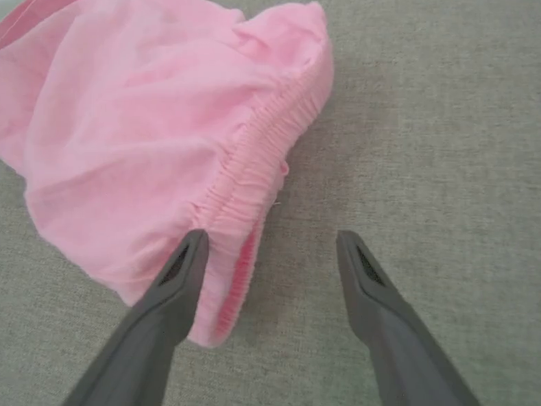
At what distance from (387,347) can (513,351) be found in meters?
0.081

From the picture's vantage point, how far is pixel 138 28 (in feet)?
0.656

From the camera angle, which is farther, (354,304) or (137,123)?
(137,123)

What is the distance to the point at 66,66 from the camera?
0.633 feet

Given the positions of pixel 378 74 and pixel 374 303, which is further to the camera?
pixel 378 74

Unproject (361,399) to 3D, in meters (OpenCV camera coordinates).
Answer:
(0.034, 0.073, 0.125)

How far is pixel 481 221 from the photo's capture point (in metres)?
0.139

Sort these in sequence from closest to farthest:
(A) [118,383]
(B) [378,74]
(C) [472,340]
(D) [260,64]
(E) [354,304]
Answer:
(A) [118,383] → (E) [354,304] → (C) [472,340] → (D) [260,64] → (B) [378,74]

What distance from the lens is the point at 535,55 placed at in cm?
16.9

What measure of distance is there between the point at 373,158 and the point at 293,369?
100 millimetres

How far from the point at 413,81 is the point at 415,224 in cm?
8.2

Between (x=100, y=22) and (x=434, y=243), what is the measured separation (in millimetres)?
226

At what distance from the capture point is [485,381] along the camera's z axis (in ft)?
0.384

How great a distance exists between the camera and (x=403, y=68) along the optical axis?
0.598 ft

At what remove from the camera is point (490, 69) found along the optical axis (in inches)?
6.70

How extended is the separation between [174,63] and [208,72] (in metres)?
0.029

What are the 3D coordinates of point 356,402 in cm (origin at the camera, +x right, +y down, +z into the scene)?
(3.2, 7.4, 12.5)

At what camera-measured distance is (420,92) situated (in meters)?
0.173

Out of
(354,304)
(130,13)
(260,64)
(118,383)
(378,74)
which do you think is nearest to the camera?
(118,383)

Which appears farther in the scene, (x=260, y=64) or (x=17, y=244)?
(x=17, y=244)

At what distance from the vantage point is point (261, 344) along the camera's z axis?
0.141m

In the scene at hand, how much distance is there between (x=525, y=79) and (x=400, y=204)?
3.73 inches

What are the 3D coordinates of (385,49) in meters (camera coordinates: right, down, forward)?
(0.066, -0.089, 0.192)
